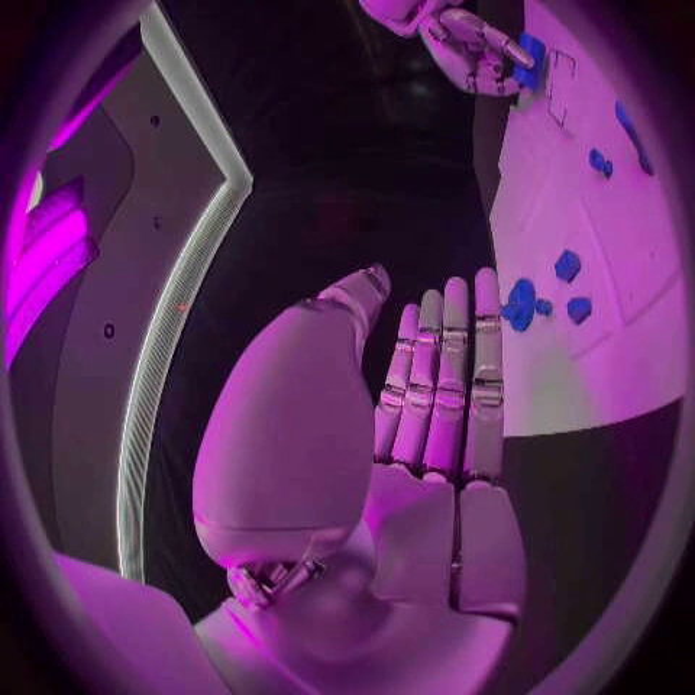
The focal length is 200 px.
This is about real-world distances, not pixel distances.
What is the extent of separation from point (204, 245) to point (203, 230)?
102 millimetres

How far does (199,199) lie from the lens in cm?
116.4

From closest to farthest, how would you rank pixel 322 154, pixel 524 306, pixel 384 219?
pixel 524 306
pixel 384 219
pixel 322 154

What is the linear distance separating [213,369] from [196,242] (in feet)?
3.033

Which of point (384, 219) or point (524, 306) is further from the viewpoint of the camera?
point (384, 219)

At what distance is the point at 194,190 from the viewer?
1120 mm

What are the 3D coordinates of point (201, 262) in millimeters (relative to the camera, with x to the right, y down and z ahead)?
(-1177, -540, 1251)

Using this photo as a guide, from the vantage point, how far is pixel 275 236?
3.543 ft

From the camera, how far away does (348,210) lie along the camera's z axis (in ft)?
3.071

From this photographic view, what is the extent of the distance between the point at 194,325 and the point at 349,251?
1.168 metres

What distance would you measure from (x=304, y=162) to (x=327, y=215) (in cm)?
69.5

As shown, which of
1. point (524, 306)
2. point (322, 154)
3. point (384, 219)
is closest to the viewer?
point (524, 306)

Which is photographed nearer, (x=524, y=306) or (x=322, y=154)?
(x=524, y=306)

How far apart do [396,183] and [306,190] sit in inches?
23.54

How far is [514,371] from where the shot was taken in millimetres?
223

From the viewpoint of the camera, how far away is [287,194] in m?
1.194

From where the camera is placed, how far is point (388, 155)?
3.161 feet

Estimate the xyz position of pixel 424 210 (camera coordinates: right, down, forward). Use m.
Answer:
(0.348, -0.506, 0.787)

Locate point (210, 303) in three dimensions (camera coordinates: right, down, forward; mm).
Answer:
(-951, -242, 1135)

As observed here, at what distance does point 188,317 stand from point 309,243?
108.4cm

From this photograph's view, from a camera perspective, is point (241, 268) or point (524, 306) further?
point (241, 268)

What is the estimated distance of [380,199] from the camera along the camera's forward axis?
0.894 metres

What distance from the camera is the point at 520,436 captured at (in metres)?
0.185
